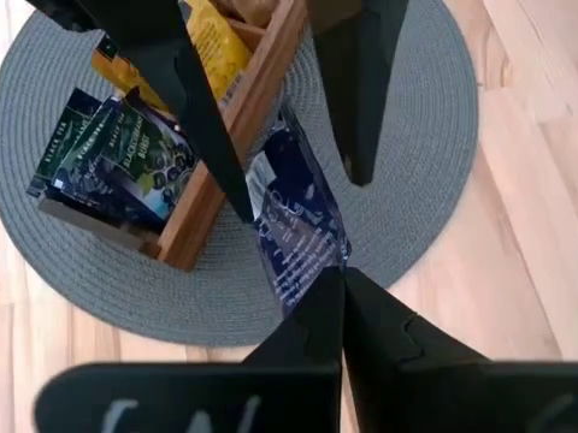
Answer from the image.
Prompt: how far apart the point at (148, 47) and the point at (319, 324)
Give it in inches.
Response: 3.0in

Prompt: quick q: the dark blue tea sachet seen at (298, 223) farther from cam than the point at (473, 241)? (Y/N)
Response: N

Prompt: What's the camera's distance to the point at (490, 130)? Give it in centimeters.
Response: 27.7cm

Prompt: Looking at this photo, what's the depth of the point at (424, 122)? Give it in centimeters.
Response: 28.2cm

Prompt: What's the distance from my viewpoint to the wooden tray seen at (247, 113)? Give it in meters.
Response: 0.254m

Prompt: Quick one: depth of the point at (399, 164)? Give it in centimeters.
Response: 27.4cm

